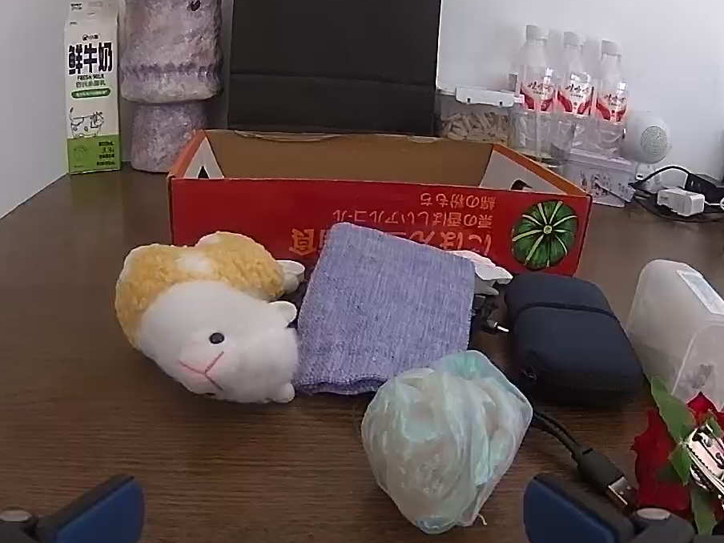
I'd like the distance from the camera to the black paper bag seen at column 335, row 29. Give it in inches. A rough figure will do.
about 26 in

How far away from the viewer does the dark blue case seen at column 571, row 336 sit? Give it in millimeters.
about 315 mm

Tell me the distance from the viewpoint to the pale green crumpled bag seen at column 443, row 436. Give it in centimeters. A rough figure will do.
about 21 cm

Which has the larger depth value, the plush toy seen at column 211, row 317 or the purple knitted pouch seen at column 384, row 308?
the purple knitted pouch

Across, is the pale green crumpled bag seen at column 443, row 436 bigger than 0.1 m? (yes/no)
no

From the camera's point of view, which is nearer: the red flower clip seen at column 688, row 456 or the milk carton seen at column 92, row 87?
the red flower clip

